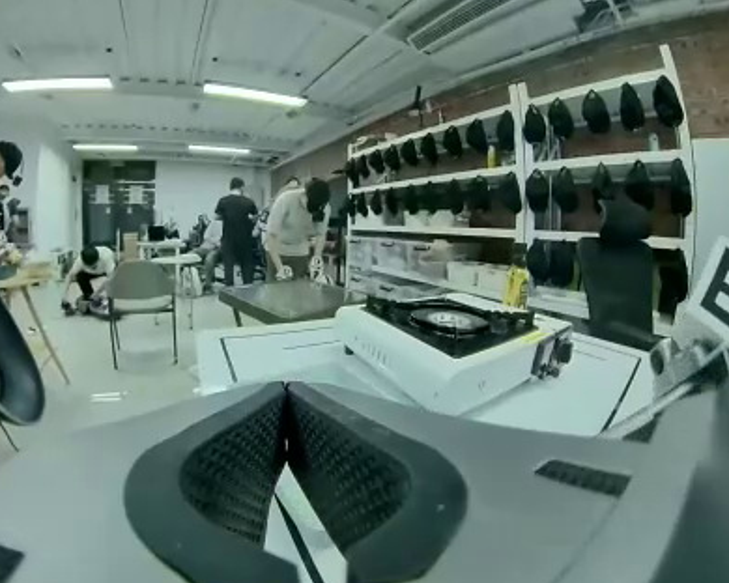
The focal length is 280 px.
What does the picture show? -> A gripper faces a portable stove on a white table in a workshop, with people and shelves of hanging black items in the background.
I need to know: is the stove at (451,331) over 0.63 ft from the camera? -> Yes
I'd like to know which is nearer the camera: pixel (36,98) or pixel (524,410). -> Pixel (524,410)
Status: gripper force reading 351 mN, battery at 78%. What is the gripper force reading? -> The gripper force reading is 351 mN.
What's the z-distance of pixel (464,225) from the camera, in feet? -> Approximately 8.2 ft
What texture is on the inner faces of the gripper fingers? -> A grid of small raised bumps
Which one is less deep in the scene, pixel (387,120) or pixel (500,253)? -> Pixel (500,253)
